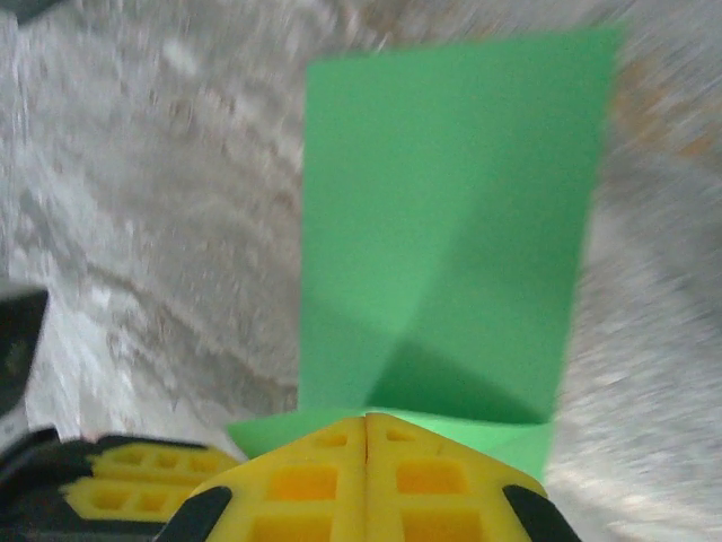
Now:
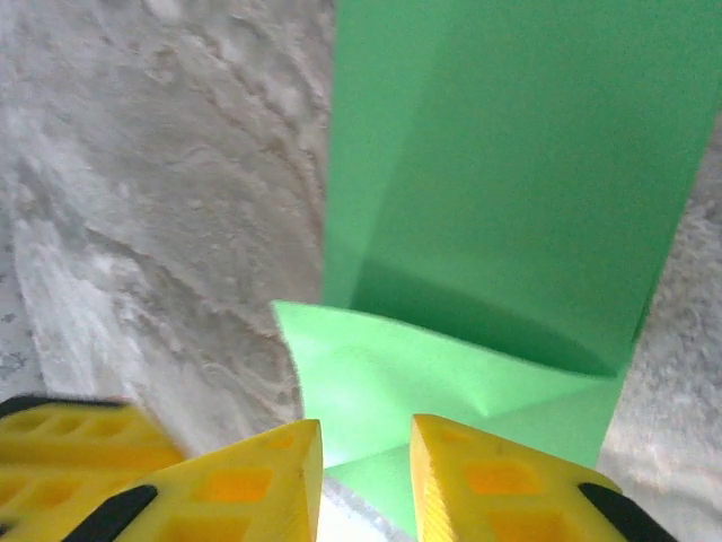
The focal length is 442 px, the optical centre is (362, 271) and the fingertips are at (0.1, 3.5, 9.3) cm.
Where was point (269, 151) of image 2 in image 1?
[276, 203]
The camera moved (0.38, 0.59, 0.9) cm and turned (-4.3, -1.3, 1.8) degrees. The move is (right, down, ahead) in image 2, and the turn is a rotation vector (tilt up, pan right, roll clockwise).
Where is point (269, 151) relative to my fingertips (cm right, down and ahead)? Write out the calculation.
Same point in image 1: (276, 203)
Lens distortion: small
Without the rotation = (276, 203) rotated by (4.3, 1.3, -1.8) degrees = (283, 172)
Parallax in y = 172 - 151 = 21 px
Pixels from centre = 172 - 271 = -99 px
Depth = (focal length * move down - pixels from centre * move ahead) / parallax = (442 * 0.59 - (-99) * 0.9) / 21 = (260.78 - (-89.1)) / 21 = 349.88 / 21 = 16.7 cm
Right of the camera = (x - centre x) * depth / focal length = (269 - 362) * 16.7 / 442 = -3.5 cm
Down from the camera = (y - centre y) * depth / focal length = (151 - 271) * 16.7 / 442 = -4.5 cm
Offset = (right, down, depth) - fingertips = (-3.5, -4.5, 16.7) - (0.1, 3.5, 9.3) = (-3.6, -8.0, 7.4) cm
Between the fingers? no
